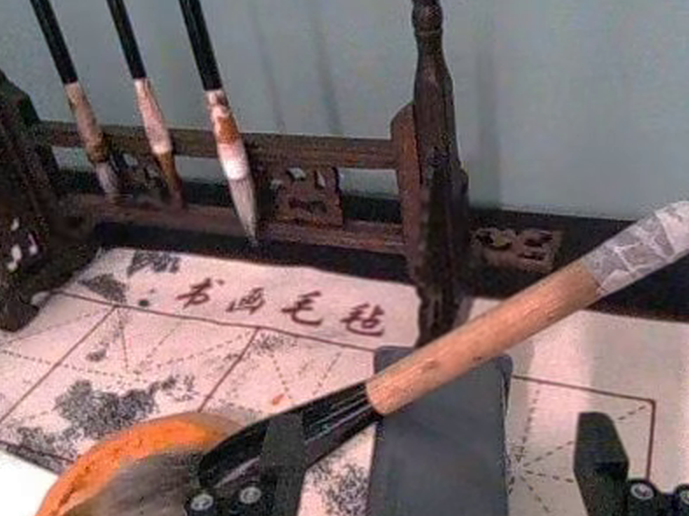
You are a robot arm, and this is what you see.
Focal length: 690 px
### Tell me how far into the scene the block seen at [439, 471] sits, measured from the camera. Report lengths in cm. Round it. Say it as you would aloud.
Twenty-two centimetres

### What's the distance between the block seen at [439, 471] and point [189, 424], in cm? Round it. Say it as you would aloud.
Thirteen centimetres

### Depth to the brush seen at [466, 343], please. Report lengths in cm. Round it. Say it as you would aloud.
Twenty-one centimetres

